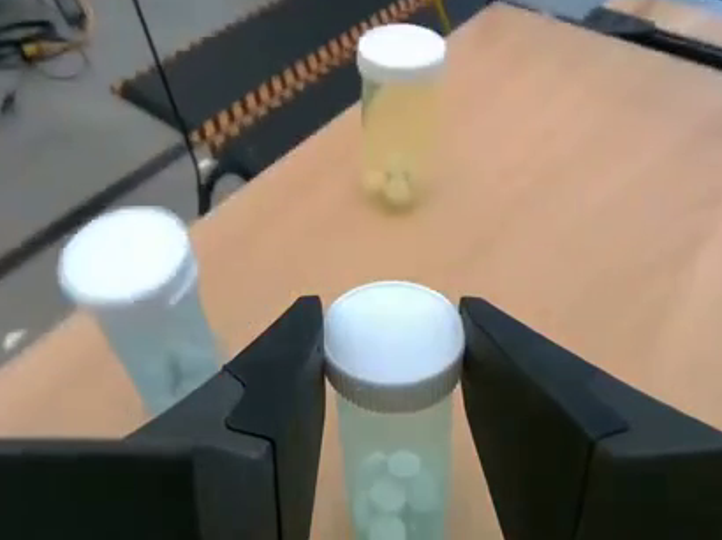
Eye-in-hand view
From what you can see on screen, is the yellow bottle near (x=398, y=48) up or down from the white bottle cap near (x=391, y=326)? up
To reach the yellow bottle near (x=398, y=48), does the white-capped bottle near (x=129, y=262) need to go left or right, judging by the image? right
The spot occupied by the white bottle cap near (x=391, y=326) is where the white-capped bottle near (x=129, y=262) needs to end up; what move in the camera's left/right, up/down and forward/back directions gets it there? 5.2 cm right; 1.0 cm down; 1.8 cm back
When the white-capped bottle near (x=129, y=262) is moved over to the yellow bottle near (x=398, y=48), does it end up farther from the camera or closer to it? farther
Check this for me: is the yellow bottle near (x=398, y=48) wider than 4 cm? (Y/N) N
